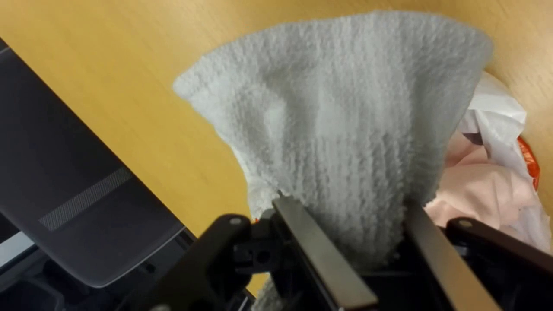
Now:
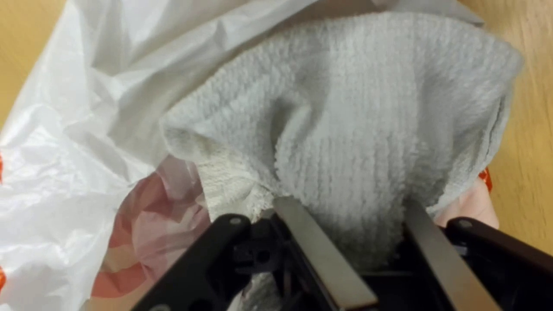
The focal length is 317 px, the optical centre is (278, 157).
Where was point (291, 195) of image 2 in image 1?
moved
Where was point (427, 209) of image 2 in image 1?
moved
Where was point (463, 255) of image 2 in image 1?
on the gripper
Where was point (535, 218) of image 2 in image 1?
out of view
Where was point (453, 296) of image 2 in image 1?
on the gripper
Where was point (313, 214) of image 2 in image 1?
moved
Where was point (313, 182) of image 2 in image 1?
moved
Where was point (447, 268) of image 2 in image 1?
on the gripper
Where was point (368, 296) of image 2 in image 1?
on the gripper
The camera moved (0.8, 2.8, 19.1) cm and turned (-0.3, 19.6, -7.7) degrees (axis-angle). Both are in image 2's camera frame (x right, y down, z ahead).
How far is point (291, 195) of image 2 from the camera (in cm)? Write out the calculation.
Match in image 1: it moved, so can't triangulate
Depth by eye ≈ 12.6 cm
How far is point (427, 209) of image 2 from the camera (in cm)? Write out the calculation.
Match in image 1: it moved, so can't triangulate
Depth by eye ≈ 12.9 cm
